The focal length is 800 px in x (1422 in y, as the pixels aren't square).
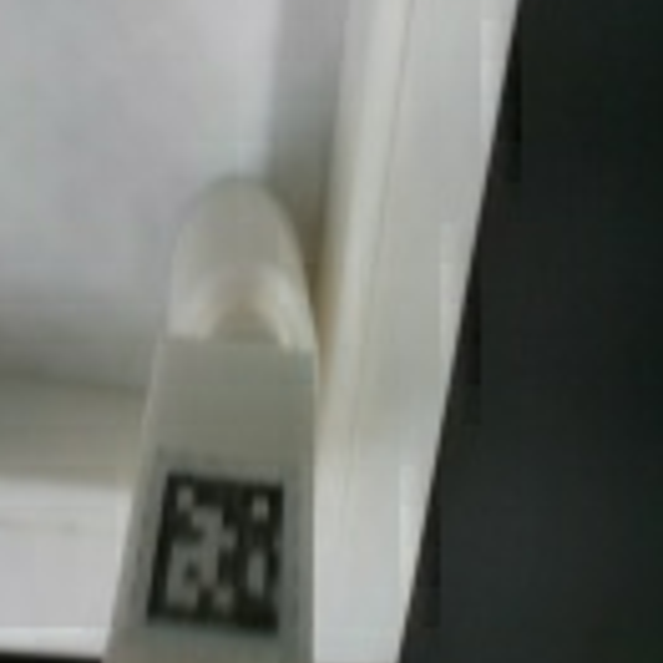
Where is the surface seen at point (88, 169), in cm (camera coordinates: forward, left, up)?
(17.8, 5.5, 2.1)

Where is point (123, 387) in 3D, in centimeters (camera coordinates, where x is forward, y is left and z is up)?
(19.4, 5.1, -0.8)

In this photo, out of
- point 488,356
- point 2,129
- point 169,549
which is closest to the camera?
point 169,549

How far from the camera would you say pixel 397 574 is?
7.54 inches

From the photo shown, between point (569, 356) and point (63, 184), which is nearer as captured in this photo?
point (63, 184)

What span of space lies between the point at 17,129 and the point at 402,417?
0.092 m

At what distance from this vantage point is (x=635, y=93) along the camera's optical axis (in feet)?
0.649

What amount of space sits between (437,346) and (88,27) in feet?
0.277

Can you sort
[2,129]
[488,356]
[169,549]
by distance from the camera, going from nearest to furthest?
[169,549]
[2,129]
[488,356]

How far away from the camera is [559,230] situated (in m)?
0.204

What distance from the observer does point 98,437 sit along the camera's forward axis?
0.183m

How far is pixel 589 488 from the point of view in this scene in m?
0.229

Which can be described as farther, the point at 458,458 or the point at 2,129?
the point at 458,458

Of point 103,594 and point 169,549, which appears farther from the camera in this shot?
point 103,594

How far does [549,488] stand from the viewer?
0.227m

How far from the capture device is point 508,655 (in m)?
0.241

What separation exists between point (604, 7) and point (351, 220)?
0.070m

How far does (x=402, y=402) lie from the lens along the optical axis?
0.585 feet

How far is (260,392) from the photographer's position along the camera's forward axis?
5.73 inches

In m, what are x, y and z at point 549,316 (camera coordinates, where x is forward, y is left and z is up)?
(0.211, -0.056, 0.002)

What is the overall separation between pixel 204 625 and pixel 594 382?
0.444ft

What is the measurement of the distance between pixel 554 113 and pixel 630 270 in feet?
0.116

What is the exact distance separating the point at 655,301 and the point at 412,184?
0.086m
